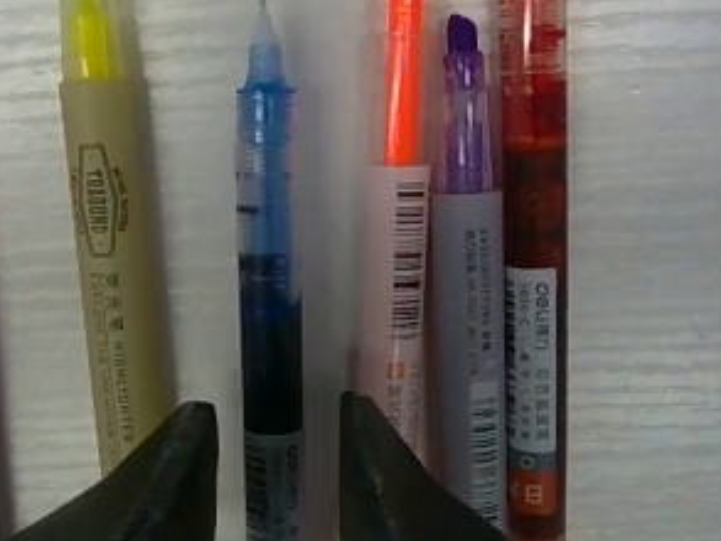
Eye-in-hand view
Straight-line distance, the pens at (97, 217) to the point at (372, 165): 4.3 cm.
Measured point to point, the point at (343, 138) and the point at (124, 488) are 6.9 cm apart.
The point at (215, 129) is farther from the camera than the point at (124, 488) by 4.8 cm.
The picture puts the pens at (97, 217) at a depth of 14.8 cm.
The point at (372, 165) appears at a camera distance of 15.0 cm.
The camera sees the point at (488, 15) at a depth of 14.8 cm.
